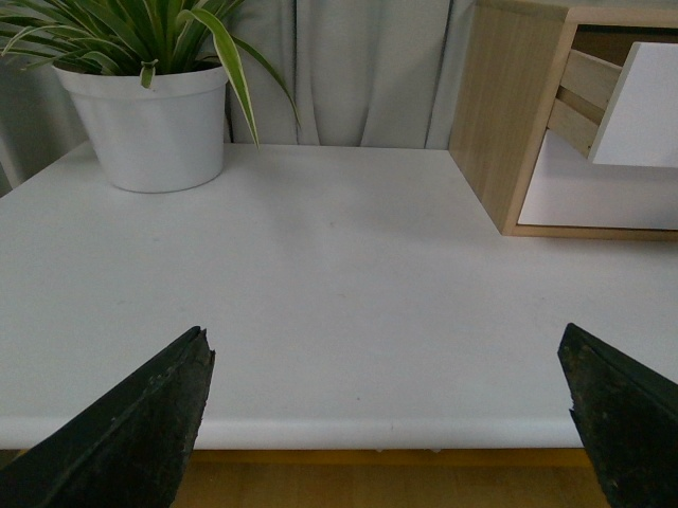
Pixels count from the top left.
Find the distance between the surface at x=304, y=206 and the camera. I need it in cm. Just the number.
49

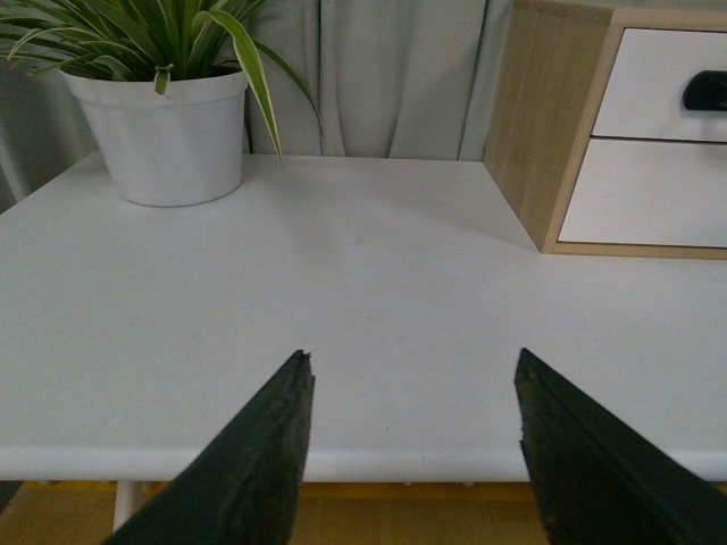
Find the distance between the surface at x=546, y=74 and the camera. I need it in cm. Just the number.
44

